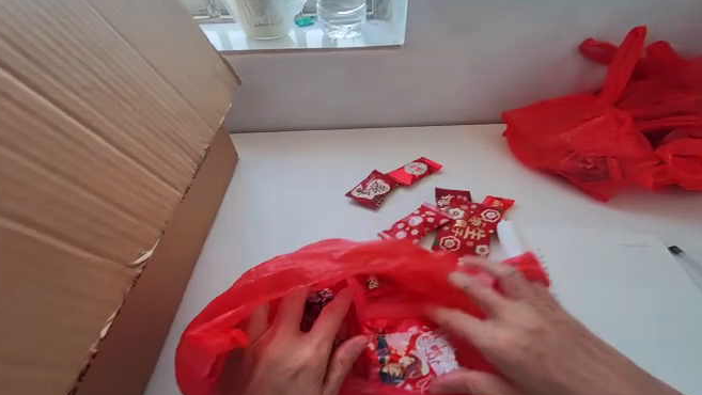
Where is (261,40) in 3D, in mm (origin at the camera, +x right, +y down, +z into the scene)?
(-124, -290, 459)

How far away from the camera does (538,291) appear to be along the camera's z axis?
0.742ft

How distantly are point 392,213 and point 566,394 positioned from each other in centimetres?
25.4

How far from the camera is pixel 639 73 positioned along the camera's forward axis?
423 millimetres

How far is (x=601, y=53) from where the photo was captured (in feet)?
1.352

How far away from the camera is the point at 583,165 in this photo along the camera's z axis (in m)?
0.379

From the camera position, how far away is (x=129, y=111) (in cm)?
20.4

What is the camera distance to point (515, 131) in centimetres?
44.8

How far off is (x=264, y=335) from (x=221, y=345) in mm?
57

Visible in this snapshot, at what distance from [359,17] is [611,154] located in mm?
390

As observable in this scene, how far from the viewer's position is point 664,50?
0.408 metres

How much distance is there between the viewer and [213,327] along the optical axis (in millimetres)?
179

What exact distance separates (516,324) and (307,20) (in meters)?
0.556

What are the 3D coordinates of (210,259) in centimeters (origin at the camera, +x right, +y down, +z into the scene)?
(-14.0, 8.1, 34.8)

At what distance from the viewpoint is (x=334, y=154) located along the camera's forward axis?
0.510m

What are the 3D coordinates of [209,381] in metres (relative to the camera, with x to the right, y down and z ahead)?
(-0.087, 0.150, 0.219)
